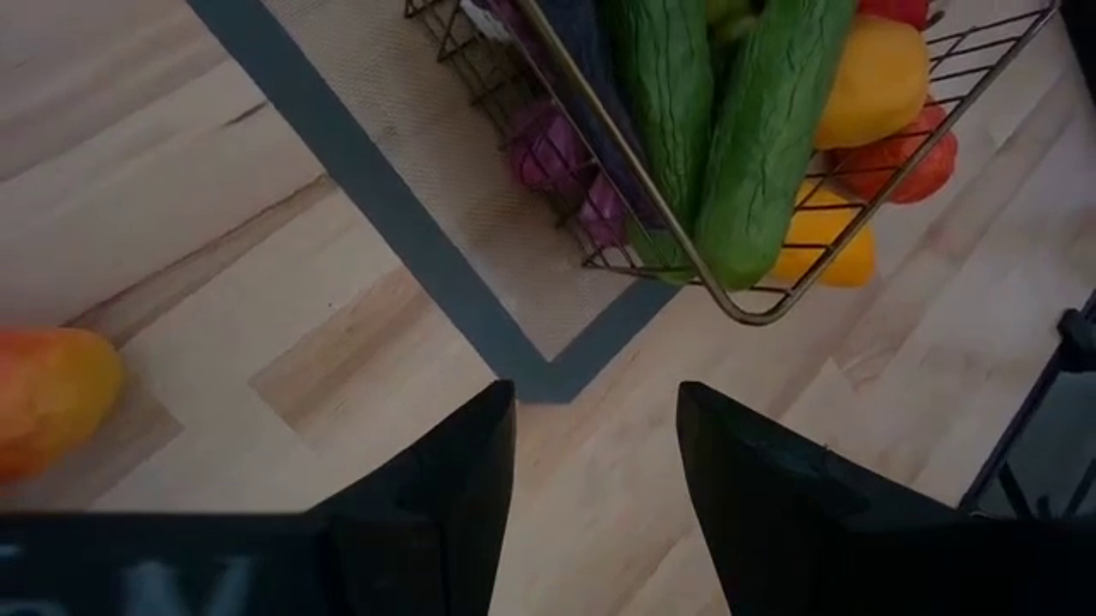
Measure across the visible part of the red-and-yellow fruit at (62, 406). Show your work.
Physical span ≈ 4.5 cm
Edge pixels: (62, 327), (62, 456)
Span in pixels = 456 − 327 = 129 px
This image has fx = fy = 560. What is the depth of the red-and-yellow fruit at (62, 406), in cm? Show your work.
Depth = focal length × physical span ÷ span in pixels = 560 × 4.5 ÷ 129 = 19.5 cm
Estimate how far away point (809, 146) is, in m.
0.20
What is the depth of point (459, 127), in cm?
28.2
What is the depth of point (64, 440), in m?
0.19
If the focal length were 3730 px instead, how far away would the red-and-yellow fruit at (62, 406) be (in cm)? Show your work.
Depth = focal length × physical span ÷ span in pixels = 3730 × 4.5 ÷ 129 = 130.1 cm
